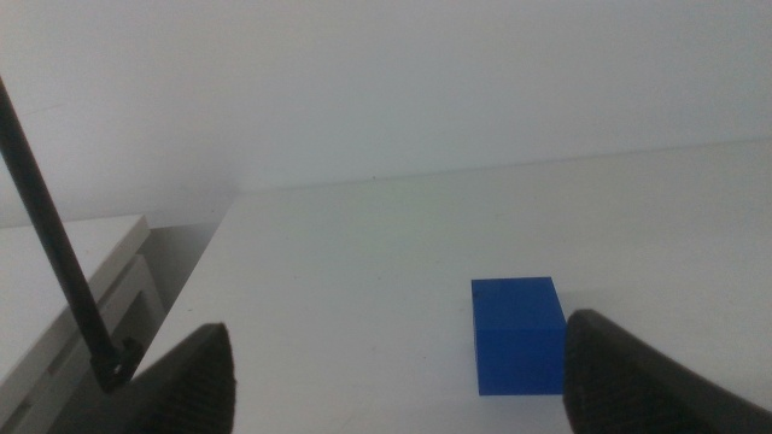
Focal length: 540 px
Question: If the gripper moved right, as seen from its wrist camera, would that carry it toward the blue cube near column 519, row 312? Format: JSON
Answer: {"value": "yes"}

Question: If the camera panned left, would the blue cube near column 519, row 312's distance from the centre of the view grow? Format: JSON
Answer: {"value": "yes"}

